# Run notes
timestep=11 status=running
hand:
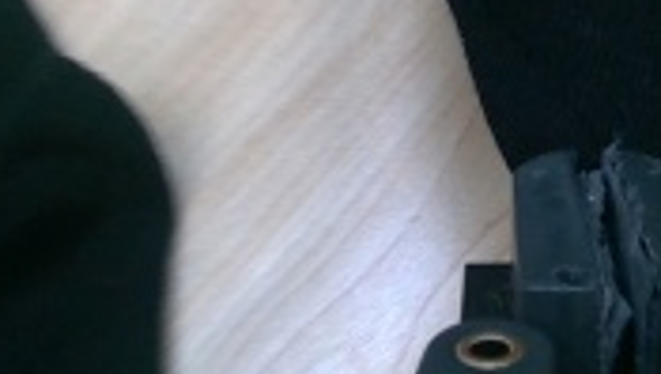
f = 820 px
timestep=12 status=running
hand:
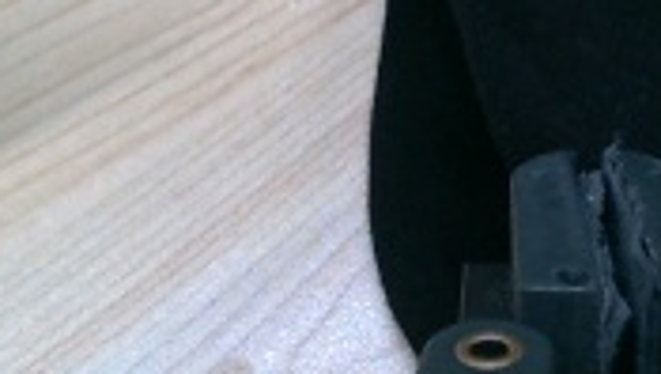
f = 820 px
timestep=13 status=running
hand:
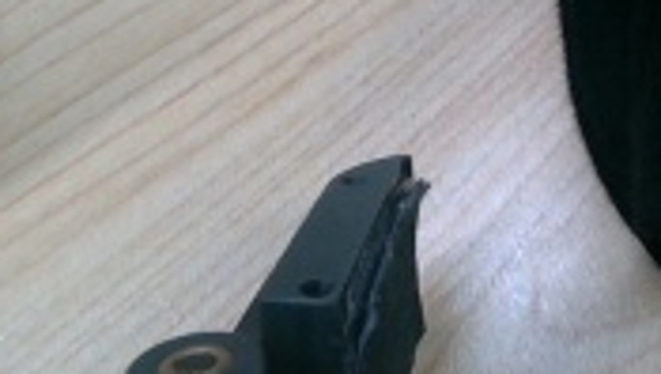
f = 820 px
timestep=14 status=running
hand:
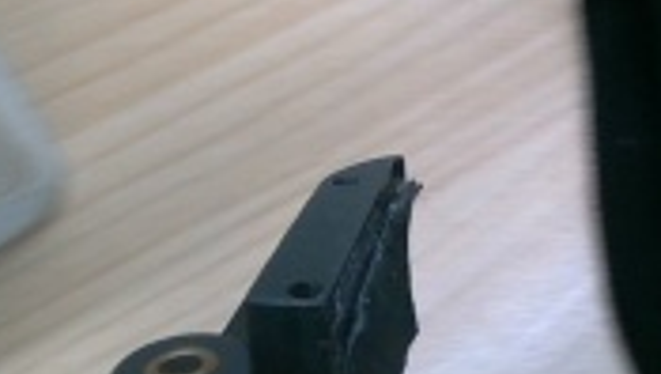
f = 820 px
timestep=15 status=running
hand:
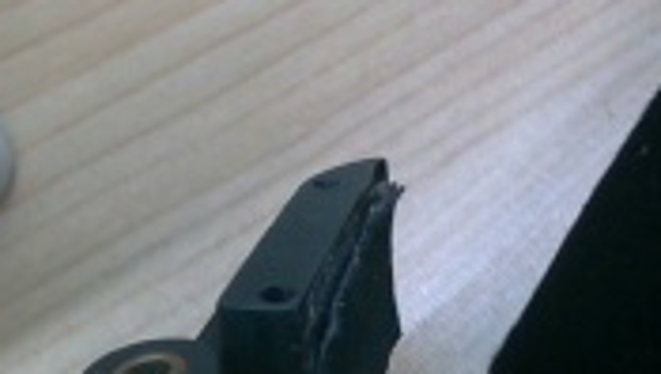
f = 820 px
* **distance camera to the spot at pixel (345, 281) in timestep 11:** 16.0 cm.
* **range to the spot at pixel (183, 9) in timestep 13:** 14.9 cm.
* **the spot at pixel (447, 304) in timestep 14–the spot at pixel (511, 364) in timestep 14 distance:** 1.7 cm.
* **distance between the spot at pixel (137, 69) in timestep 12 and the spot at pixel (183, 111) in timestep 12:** 1.4 cm.
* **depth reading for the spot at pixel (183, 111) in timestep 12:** 17.4 cm.
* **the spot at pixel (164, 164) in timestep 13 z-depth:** 13.7 cm.
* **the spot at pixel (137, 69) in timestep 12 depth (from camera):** 17.9 cm.
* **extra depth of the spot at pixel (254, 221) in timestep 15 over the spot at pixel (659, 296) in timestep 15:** 3.9 cm.
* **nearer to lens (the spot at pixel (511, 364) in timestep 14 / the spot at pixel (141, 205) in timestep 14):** The spot at pixel (511, 364) in timestep 14.
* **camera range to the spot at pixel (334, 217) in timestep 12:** 16.0 cm.
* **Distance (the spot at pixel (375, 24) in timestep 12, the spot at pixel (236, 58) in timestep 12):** 3.0 cm.
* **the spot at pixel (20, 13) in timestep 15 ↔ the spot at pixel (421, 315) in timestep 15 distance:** 9.6 cm.
